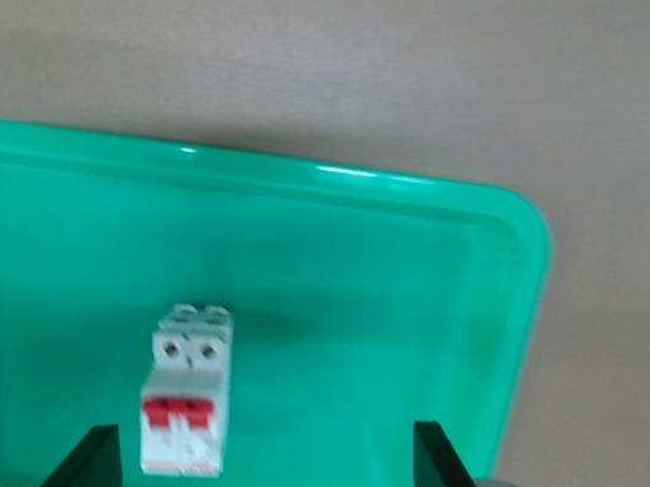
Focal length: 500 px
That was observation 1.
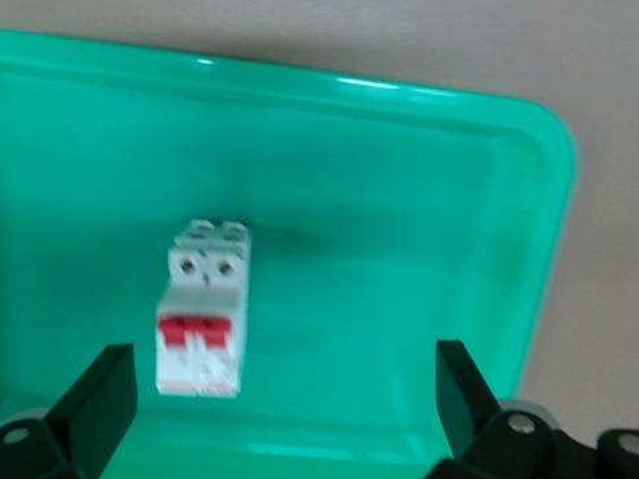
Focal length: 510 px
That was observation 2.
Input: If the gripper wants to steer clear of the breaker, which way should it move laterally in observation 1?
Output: Right.
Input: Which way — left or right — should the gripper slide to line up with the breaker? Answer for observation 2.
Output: Left.
